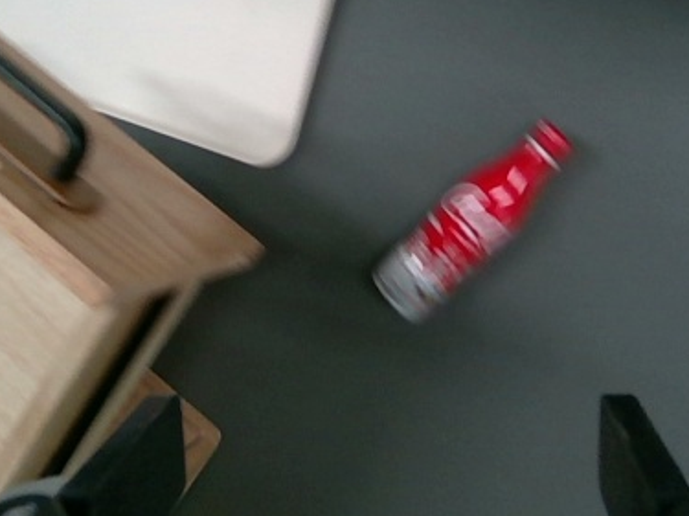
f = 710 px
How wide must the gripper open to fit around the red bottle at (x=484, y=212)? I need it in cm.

The red bottle at (x=484, y=212): about 5.8 cm.

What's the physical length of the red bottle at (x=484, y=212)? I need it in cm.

Looks like 18.6 cm.

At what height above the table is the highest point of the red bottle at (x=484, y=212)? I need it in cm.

Its top is 4.9 cm up.

